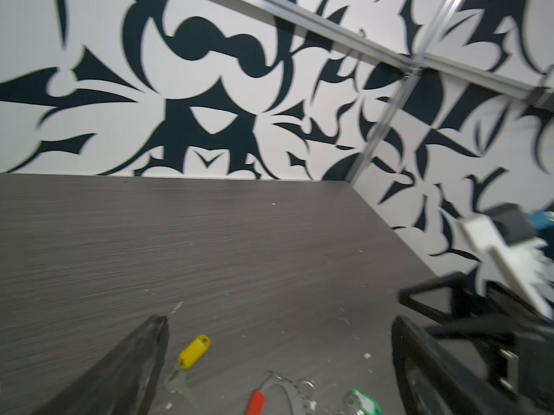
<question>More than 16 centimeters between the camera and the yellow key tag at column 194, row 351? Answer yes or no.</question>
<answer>yes</answer>
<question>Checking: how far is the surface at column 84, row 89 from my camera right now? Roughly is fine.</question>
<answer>The surface at column 84, row 89 sits about 17 inches away.</answer>
